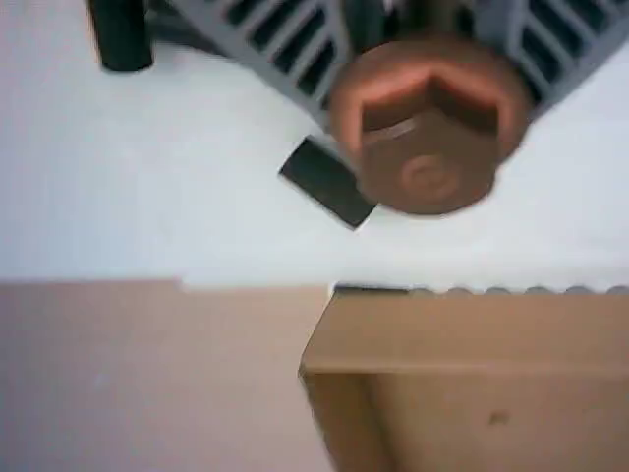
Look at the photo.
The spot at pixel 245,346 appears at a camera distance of 27.3 cm.
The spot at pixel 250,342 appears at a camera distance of 27.4 cm.
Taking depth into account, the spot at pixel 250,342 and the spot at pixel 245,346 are 0.4 cm apart.
